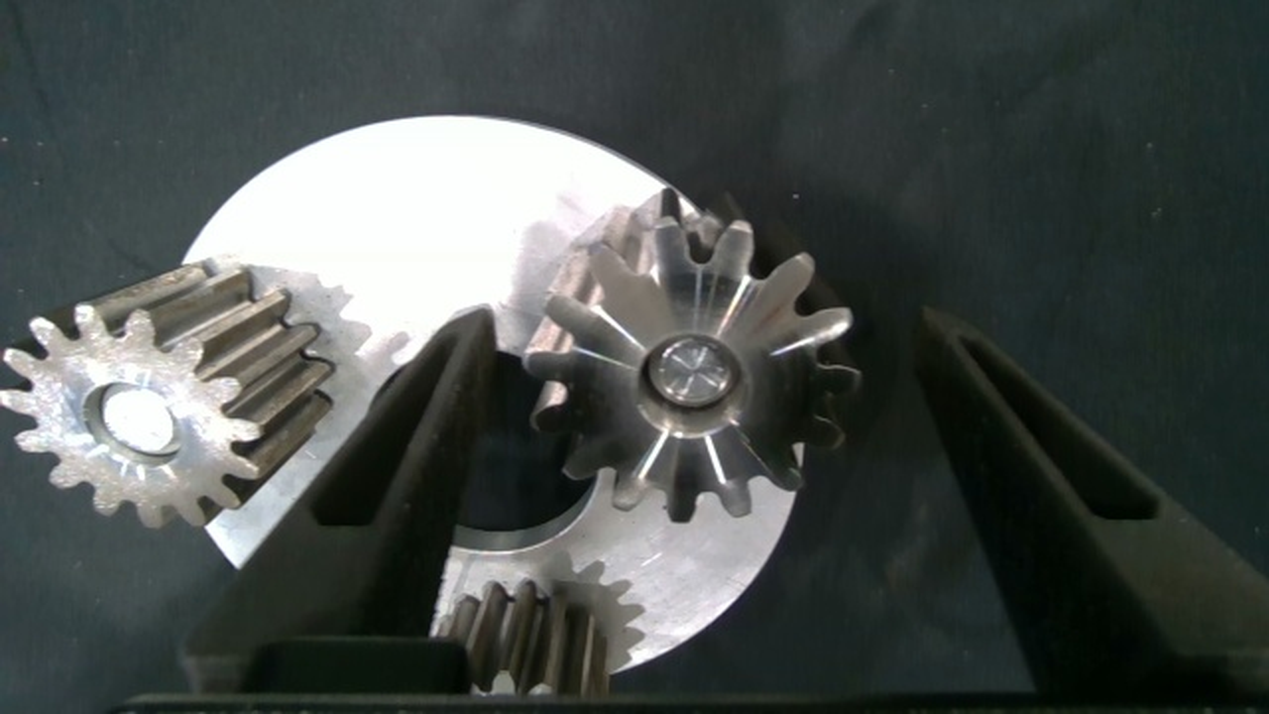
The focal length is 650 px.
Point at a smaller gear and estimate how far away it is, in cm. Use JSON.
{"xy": [530, 637], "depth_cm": 14.3}
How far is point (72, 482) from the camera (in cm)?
11.5
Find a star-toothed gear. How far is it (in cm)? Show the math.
Location: (173, 399)
Edge pixels: (131, 286), (212, 515)
Size in the image = √((212 - 131)² + (515 - 286)²) = 243 px
Actual size ≈ 4.2 cm
Depth = focal length · actual size / size in the image = 650 · 4.2 / 243 = 11.2 cm
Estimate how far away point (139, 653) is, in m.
0.17
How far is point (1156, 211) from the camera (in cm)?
12.1
